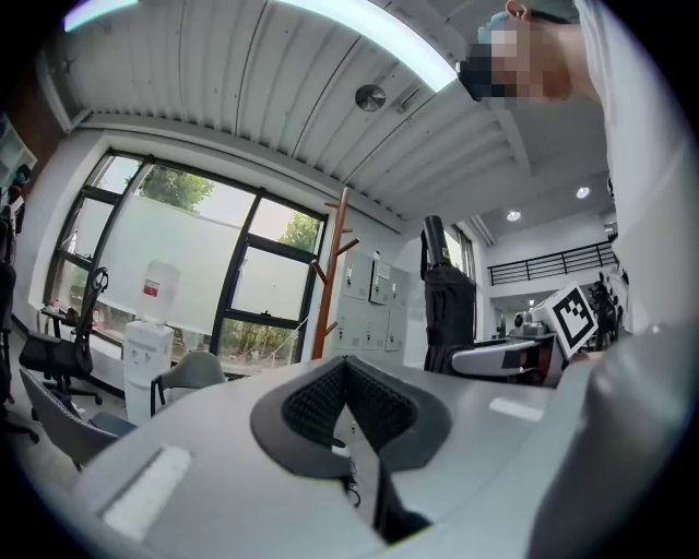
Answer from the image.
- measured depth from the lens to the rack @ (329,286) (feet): 2
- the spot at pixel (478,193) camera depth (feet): 6
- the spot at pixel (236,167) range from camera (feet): 5
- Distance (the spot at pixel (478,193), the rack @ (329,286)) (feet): 8
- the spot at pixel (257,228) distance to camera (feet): 6
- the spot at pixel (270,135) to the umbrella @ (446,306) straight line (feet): 7
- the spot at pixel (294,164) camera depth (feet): 6
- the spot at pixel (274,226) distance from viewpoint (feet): 6
